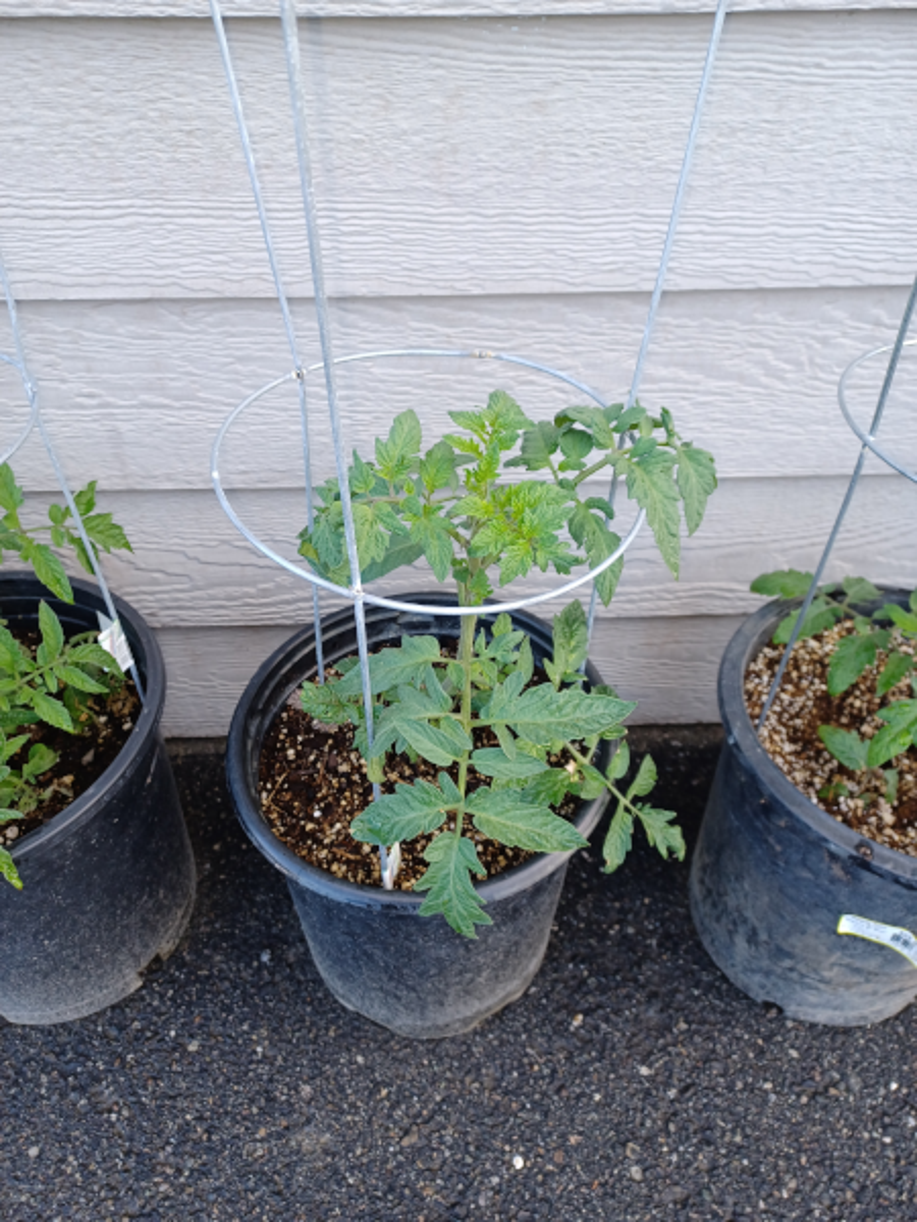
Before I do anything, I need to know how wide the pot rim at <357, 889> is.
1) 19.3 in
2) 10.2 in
2) 10.2 in

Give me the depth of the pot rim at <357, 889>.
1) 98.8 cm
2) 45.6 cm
1) 98.8 cm

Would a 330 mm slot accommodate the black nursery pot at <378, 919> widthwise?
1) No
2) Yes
2) Yes

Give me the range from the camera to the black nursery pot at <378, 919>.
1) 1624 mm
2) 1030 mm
2) 1030 mm

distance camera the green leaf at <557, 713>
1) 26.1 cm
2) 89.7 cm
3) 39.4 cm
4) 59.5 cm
2) 89.7 cm

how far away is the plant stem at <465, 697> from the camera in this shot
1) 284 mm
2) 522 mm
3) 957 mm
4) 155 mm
3) 957 mm

